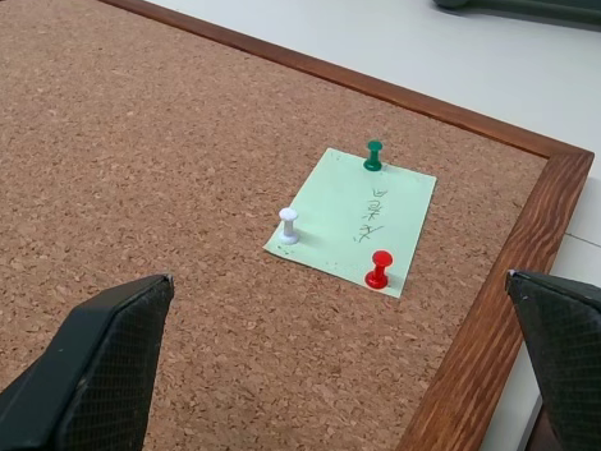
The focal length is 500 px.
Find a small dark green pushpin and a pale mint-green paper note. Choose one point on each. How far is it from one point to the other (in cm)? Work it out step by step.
Small dark green pushpin: at (371, 164), depth ≈ 22.4 cm
Pale mint-green paper note: at (357, 212), depth ≈ 19.9 cm
Difference across the image ≈ 2.5 cm
Depth difference = 22.4 - 19.9 = 2.5 cm
Total distance = sqrt(difference across the image^2 + depth difference^2) = sqrt(2.5^2 + 2.5^2) = 3.5 cm
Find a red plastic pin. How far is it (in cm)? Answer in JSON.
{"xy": [377, 279], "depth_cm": 17.2}
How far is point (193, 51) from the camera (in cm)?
30.2
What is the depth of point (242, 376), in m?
0.143
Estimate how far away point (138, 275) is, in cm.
16.7
